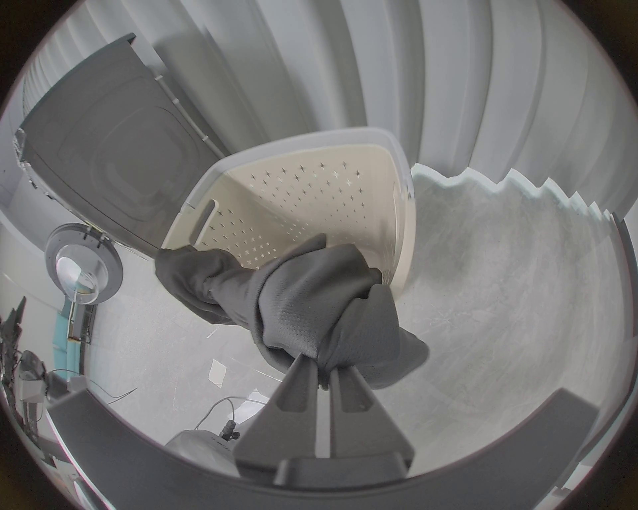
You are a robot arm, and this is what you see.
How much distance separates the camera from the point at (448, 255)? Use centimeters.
About 43.5 cm

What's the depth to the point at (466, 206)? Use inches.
About 18.9 in

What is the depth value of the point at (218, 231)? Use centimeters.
About 35.6 cm

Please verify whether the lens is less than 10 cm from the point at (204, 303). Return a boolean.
False

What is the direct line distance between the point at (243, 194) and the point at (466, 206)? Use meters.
About 0.702 m

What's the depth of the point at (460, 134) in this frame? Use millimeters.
About 365 mm

